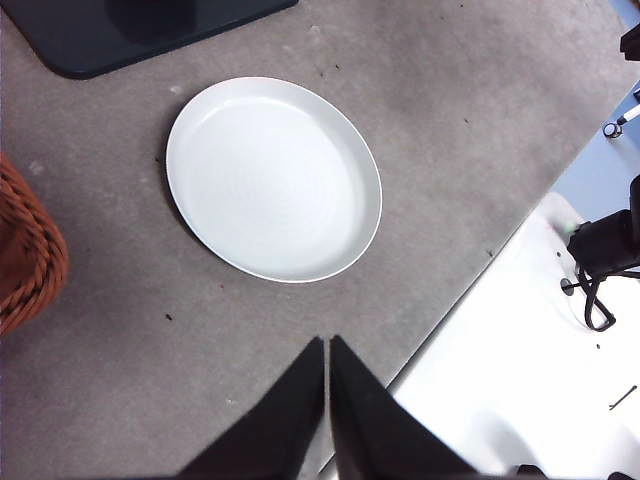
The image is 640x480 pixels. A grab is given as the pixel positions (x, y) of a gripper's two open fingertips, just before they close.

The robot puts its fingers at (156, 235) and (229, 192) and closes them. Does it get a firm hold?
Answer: Yes

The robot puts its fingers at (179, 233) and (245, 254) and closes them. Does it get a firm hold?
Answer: No

